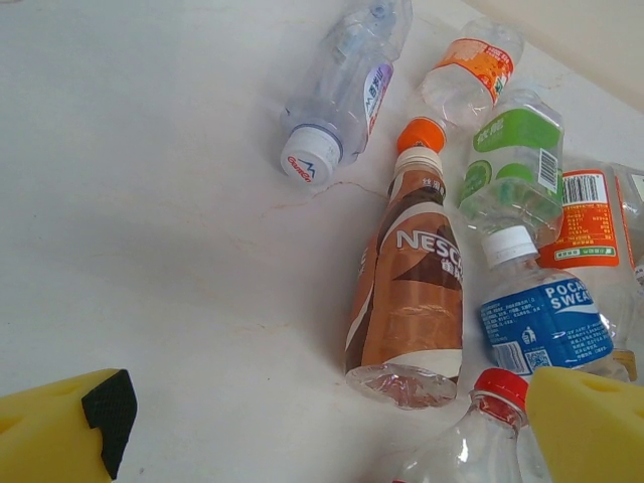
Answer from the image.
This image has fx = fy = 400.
As far as I can tell, the point at column 128, row 68 is 9.2 in from the camera.
As far as I can tell, the point at column 229, row 188 is 9.1 in from the camera.
As far as I can tell, the point at column 70, row 173 is 7.8 in from the camera.
As far as I can tell, the red-capped bottle at column 500, row 385 is 8.3 in from the camera.
As far as I can tell, the brown coffee bottle at column 408, row 293 is 7.4 in from the camera.
As far as I can tell, the point at column 89, row 452 is 3.1 in from the camera.
Comparing how far the point at column 310, row 127 and the point at column 312, row 31 are from the camera, the nearer is the point at column 310, row 127.
Straight-line distance, the brown coffee bottle at column 408, row 293 to the red-capped bottle at column 500, row 385: 3.1 in.
